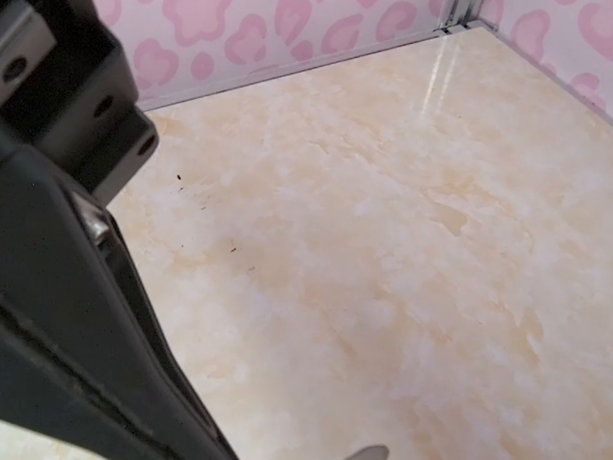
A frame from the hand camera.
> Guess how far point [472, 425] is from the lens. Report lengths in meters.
0.374 meters
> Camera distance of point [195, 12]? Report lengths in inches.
24.8 inches
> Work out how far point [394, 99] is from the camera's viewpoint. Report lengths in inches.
24.5 inches
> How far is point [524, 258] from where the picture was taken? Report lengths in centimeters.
48.2 centimeters
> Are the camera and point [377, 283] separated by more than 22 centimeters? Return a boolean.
true
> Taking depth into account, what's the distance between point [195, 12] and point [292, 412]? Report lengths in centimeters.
48.6 centimeters
